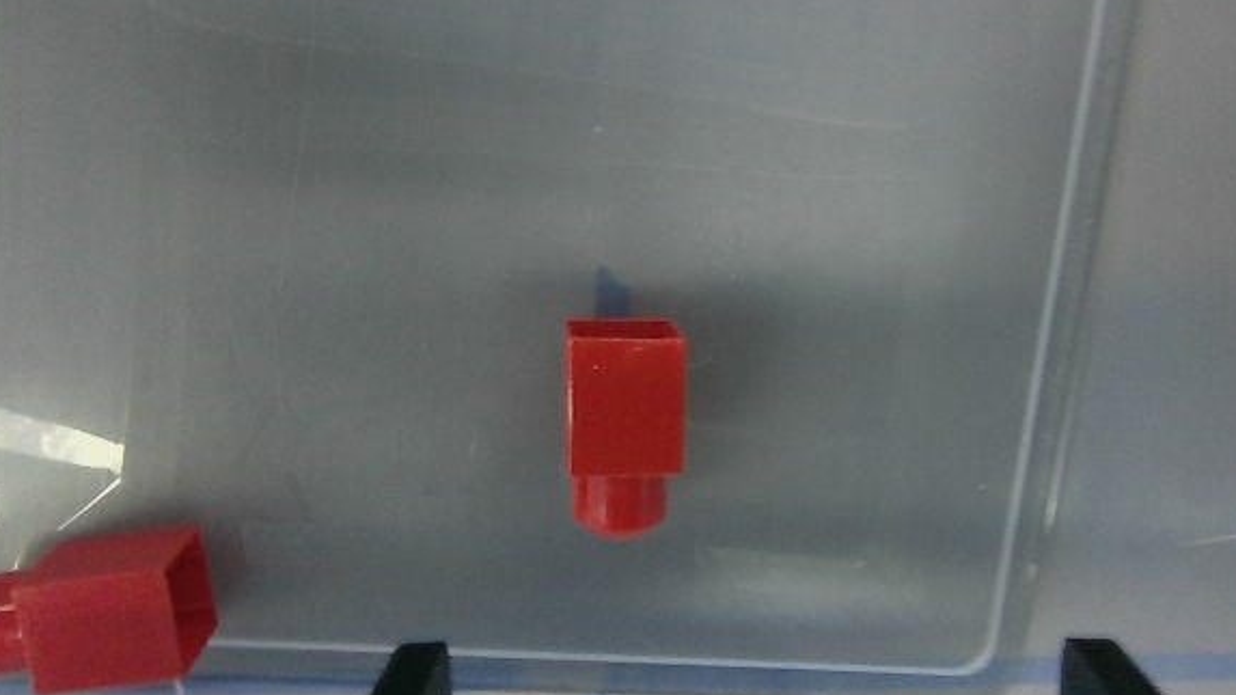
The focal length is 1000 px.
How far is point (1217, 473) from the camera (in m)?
0.33
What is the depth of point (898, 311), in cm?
30.7
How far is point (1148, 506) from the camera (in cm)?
33.0
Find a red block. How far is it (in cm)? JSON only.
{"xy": [628, 454], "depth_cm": 26.1}
